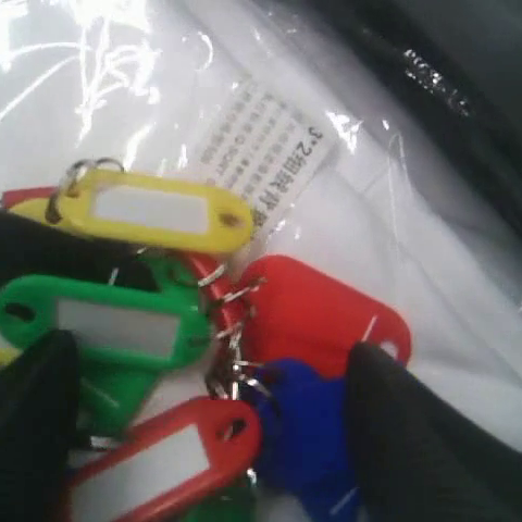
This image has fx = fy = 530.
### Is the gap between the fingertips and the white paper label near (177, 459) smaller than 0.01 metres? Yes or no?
No.

